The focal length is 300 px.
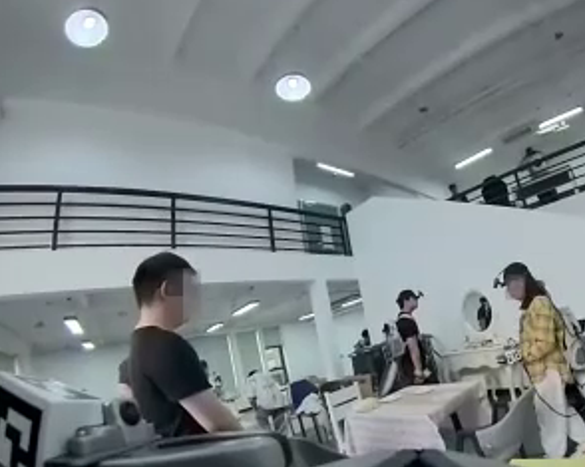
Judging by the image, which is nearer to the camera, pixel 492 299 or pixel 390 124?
pixel 492 299

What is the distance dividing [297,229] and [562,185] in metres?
5.019

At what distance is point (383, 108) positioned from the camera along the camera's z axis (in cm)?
661.6

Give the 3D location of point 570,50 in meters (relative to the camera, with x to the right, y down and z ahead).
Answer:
(5.060, -4.315, 4.186)

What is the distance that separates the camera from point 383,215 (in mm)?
5117

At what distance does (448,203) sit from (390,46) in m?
3.398

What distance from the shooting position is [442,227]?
4.034 metres

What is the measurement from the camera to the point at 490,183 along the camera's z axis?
504.8 cm

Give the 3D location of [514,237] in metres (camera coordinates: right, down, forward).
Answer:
(2.697, -0.073, 3.069)

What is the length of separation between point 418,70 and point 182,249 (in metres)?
5.425

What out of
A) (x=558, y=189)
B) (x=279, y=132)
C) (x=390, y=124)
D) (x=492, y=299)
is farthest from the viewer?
(x=390, y=124)

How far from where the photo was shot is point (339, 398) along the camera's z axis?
7.306ft

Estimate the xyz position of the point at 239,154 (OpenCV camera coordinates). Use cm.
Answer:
(-92.5, -135.1, 554.4)

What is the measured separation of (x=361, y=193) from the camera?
827.6 centimetres

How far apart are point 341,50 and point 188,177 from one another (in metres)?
3.457

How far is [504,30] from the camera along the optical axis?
14.397ft

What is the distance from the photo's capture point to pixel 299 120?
21.188 ft

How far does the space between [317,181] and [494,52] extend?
4.911 m

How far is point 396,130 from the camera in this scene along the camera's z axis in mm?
7400

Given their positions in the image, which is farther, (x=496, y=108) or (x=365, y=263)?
(x=496, y=108)

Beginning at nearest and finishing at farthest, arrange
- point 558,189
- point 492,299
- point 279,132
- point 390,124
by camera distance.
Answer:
point 492,299
point 558,189
point 279,132
point 390,124

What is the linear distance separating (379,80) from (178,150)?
4.029 metres

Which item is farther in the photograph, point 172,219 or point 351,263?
point 351,263
